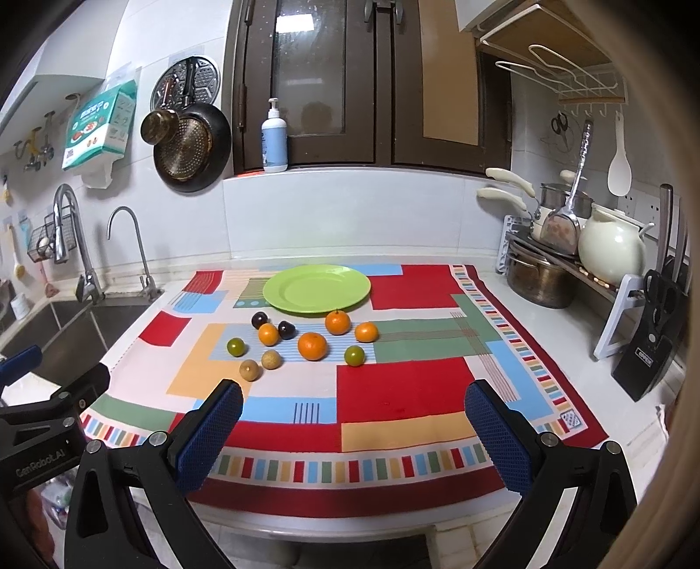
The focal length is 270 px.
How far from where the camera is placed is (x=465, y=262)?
2.166ft

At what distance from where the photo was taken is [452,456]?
0.231m

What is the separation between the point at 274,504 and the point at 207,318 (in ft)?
1.247

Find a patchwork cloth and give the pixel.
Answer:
[403, 381]

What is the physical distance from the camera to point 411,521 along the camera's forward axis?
172mm

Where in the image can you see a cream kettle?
[613,250]

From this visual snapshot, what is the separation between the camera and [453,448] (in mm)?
239

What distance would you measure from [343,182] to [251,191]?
0.217 meters

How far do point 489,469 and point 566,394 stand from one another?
0.187 meters

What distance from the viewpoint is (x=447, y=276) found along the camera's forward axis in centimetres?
62.0

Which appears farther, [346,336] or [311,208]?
[311,208]

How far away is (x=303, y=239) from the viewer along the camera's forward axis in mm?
626

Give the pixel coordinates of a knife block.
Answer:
(652, 350)

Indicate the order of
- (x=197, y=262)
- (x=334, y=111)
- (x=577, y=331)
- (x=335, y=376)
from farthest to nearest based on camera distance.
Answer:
1. (x=197, y=262)
2. (x=334, y=111)
3. (x=577, y=331)
4. (x=335, y=376)

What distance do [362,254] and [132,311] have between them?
2.025ft

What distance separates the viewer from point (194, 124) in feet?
1.387

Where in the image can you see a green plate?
(316,288)

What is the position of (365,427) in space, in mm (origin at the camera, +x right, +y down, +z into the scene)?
(12, 138, 271)

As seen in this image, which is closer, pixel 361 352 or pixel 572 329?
pixel 361 352

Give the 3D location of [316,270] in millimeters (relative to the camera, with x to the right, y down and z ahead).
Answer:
(-87, -70, 615)

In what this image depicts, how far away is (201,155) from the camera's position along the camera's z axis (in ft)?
1.520
